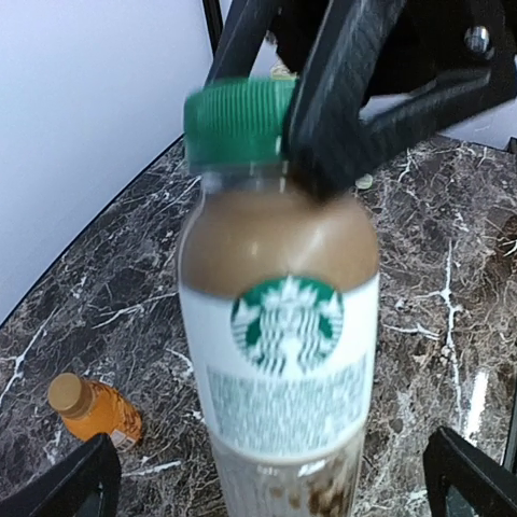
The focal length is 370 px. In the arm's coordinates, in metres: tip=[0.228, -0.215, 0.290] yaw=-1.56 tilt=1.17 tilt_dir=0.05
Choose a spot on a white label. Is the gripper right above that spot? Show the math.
White label: at (281, 354)
Where the gripper would land: (273, 455)
Gap right in the picture ≈ 0.005 m
Gap up in the picture ≈ 0.015 m
Picture right, in the arm's axes = (cos(yaw), sin(yaw)) = (cos(-1.56), sin(-1.56)) = (0.011, -1.000)
Picture up, in the arm's axes = (-sin(yaw), cos(yaw)) = (1.000, 0.011)
Move = gap right × picture right + gap up × picture up = 0.005 × (0.011, -1.000) + 0.015 × (1.000, 0.011) = (0.015, -0.005) m
Target = tip + move = (0.228, -0.215) + (0.015, -0.005) = (0.243, -0.220) m
Length of the move = √(0.015² + (-0.005)²) = 0.016 m
Lined up (within 0.02 m)? 0.016 < 0.02, so yes
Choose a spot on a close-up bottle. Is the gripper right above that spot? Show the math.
Close-up bottle: at (279, 264)
Where the gripper would land: (273, 455)
Gap right in the picture ≈ 0.006 m
Gap up in the picture ≈ 0.026 m
Picture right, in the arm's axes = (cos(yaw), sin(yaw)) = (cos(-1.56), sin(-1.56)) = (0.011, -1.000)
Picture up, in the arm's axes = (-sin(yaw), cos(yaw)) = (1.000, 0.011)
Move = gap right × picture right + gap up × picture up = 0.006 × (0.011, -1.000) + 0.026 × (1.000, 0.011) = (0.026, -0.006) m
Target = tip + move = (0.228, -0.215) + (0.026, -0.006) = (0.254, -0.221) m
Length of the move = √(0.026² + (-0.006)²) = 0.027 m
Lined up (within 0.02 m)? 0.027 ≥ 0.02, so no
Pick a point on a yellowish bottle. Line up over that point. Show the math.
Yellowish bottle: at (93, 408)
Where the gripper would land: (273, 455)
Gap right in the picture ≈ -0.182 m
Gap up in the picture ≈ 0.077 m
Picture right, in the arm's axes = (cos(yaw), sin(yaw)) = (cos(-1.56), sin(-1.56)) = (0.011, -1.000)
Picture up, in the arm's axes = (-sin(yaw), cos(yaw)) = (1.000, 0.011)
Move = gap right × picture right + gap up × picture up = -0.182 × (0.011, -1.000) + 0.077 × (1.000, 0.011) = (0.075, 0.183) m
Target = tip + move = (0.228, -0.215) + (0.075, 0.183) = (0.303, -0.032) m
Length of the move = √(0.075² + 0.183²) = 0.198 m
Already lined up (within 0.02 m)? 0.198 ≥ 0.02, so no
